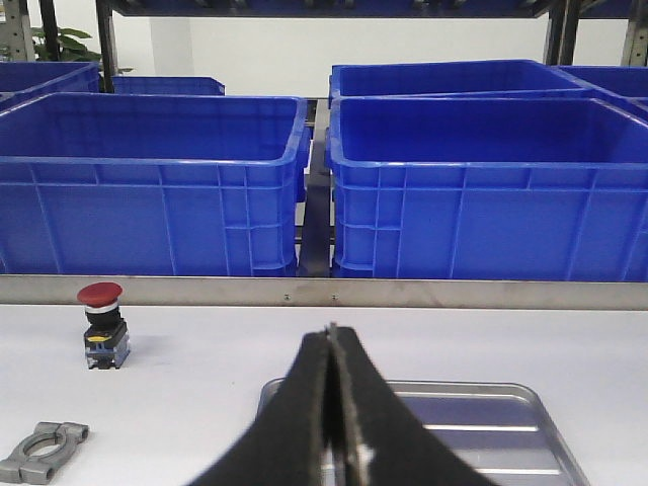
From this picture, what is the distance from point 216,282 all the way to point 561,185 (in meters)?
0.40

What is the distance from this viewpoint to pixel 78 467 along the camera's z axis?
36.3cm

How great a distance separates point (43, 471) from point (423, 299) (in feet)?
1.33

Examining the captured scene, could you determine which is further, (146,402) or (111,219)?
(111,219)

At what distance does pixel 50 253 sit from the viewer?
0.59m

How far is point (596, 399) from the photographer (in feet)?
1.43

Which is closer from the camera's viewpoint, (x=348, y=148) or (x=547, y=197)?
(x=547, y=197)

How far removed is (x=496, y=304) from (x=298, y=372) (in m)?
0.54

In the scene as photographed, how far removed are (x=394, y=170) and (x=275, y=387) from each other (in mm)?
247

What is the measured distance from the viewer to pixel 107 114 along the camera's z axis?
2.684 feet

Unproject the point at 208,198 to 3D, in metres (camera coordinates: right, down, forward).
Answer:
(-0.125, -0.036, 0.552)

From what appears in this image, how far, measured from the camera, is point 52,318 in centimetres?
56.9

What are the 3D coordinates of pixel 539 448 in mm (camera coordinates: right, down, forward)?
(163, 162, 376)

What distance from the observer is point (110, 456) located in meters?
0.37

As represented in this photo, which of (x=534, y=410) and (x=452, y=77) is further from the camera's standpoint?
(x=452, y=77)

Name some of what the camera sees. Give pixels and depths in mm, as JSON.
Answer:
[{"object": "button", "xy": [102, 324], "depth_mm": 466}, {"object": "tray", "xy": [486, 415], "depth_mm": 410}]

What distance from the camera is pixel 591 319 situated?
564 millimetres

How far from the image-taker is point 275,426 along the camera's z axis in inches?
2.98
